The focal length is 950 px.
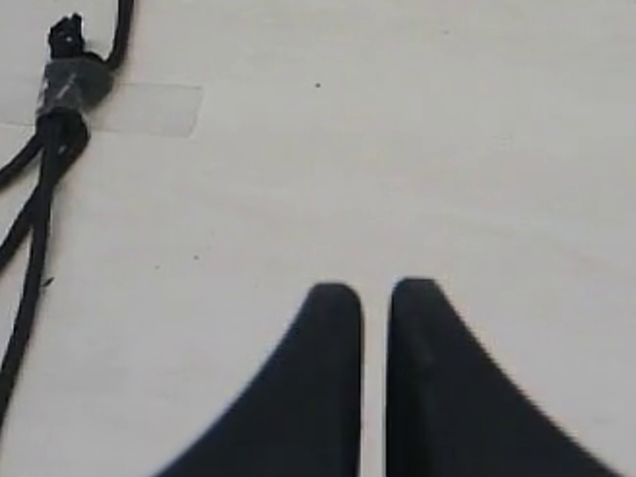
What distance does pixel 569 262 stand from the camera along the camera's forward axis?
1.256ft

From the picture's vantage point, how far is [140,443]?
364mm

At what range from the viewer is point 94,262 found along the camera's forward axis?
410mm

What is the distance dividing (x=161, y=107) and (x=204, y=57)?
0.120 feet

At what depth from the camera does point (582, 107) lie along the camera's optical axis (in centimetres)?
42.5

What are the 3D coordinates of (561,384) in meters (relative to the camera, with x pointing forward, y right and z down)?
(0.357, 0.089, 0.053)

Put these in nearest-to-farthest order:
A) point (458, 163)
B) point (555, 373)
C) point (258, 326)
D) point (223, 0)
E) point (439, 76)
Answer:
point (555, 373)
point (258, 326)
point (458, 163)
point (439, 76)
point (223, 0)

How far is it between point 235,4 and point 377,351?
0.212 meters

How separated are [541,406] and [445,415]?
0.921ft

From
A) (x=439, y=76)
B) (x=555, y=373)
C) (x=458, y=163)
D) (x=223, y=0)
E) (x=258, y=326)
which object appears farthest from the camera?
(x=223, y=0)

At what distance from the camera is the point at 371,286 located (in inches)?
15.29

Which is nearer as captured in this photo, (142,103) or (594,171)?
(594,171)

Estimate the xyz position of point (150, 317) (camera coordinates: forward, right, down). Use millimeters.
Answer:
(393, -67, 31)

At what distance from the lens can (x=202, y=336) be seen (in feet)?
1.263

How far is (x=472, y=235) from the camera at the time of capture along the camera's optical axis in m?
0.396

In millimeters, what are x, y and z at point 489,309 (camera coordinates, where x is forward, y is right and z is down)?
(376, 67, 27)

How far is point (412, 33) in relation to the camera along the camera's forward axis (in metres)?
0.463

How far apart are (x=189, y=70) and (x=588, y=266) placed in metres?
0.213

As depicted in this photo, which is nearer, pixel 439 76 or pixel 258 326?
pixel 258 326

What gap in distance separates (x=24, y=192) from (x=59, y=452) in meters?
0.125

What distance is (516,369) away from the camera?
36.2 centimetres

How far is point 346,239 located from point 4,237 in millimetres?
149

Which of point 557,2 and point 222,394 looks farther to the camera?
point 557,2
